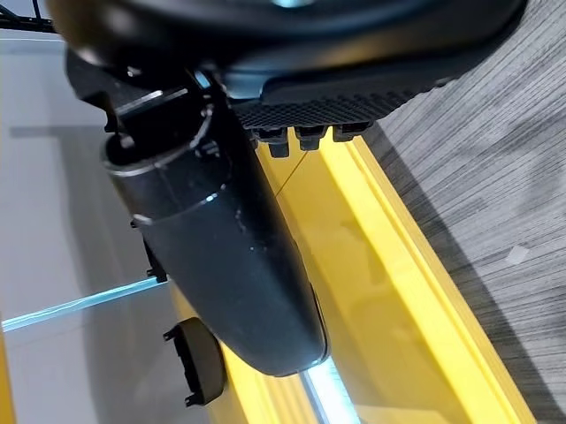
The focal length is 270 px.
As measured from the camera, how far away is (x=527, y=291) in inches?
22.98

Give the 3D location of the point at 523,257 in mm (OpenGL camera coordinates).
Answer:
(531, -87, -582)

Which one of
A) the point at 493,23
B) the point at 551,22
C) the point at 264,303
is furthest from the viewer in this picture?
the point at 551,22

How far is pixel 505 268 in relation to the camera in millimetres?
613

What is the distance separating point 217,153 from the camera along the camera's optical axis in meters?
0.051

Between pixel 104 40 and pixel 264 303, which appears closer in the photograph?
pixel 104 40

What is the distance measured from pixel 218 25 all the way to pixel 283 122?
1.25 inches

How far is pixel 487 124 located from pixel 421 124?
0.516 ft

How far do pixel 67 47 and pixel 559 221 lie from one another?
762 millimetres

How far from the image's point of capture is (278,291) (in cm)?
7.0

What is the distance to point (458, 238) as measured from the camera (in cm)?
68.7

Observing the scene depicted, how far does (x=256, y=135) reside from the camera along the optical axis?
10.1 centimetres

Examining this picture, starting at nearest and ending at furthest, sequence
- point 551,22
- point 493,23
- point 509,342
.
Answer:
point 493,23
point 551,22
point 509,342

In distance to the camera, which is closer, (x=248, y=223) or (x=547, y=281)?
(x=248, y=223)

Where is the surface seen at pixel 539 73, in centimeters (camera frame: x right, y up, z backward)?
(50.5, 28.3, -51.6)

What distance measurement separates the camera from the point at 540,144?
0.531 meters

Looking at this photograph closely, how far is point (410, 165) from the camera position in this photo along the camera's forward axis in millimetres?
765

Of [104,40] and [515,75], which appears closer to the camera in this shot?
[104,40]

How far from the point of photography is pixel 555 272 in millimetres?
541

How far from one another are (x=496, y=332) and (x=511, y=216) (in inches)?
11.28

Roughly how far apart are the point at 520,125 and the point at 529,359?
20.51 inches

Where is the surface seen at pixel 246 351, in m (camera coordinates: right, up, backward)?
(-0.011, -0.041, -0.083)

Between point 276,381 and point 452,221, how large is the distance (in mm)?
612
